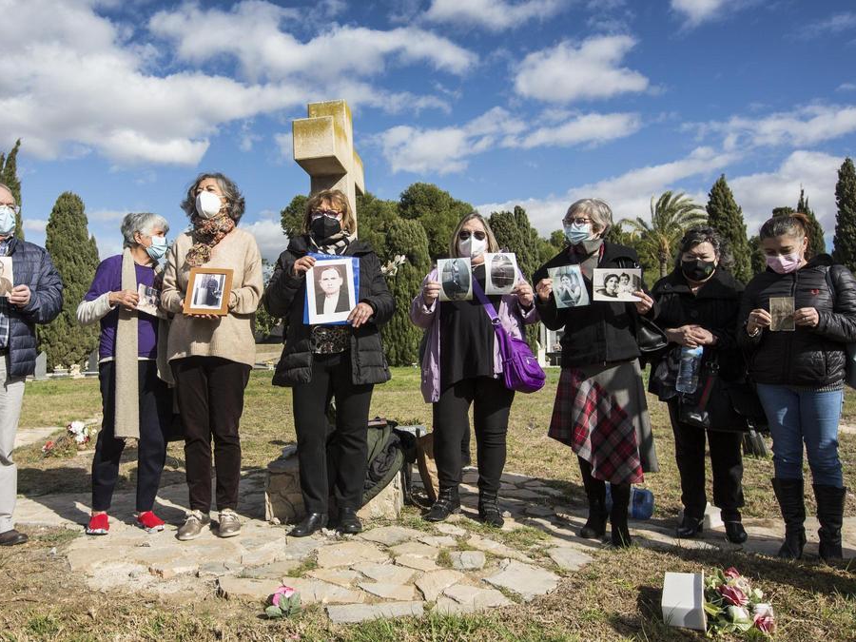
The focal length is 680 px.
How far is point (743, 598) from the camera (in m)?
2.752
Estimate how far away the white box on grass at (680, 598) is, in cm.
279.7
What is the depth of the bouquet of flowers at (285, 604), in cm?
292.0
